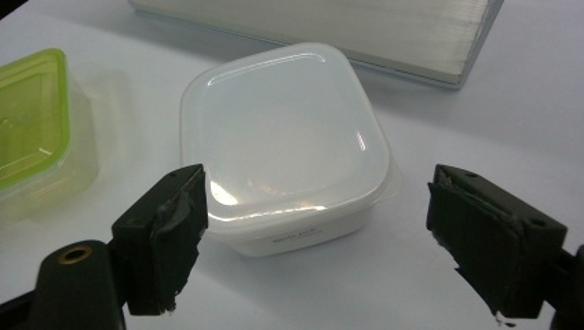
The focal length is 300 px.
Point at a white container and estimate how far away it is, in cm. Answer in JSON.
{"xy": [283, 129], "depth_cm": 17.1}
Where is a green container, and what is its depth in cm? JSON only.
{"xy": [26, 124], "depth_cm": 24.1}
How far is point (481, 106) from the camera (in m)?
0.236
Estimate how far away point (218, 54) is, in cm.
31.7
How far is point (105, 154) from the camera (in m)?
0.270
